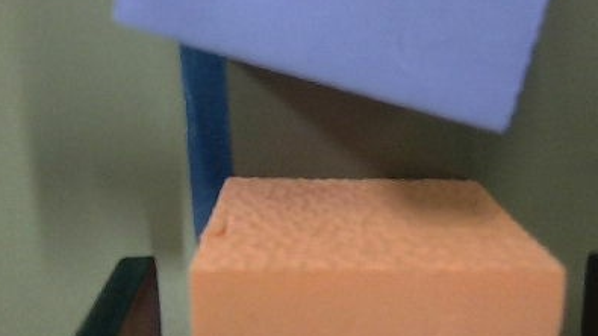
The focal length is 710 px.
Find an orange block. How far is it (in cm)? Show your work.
Pixel: (376, 318)
Opposite edges: (193, 322), (560, 322)
Span in pixels = 560 - 193 = 367 px
True span ≈ 5.8 cm
Distance = focal length × true span / span in pixels = 710 × 5.8 / 367 = 11.2 cm
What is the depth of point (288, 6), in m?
0.098
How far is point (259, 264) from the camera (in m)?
0.112
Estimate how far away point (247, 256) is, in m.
0.115
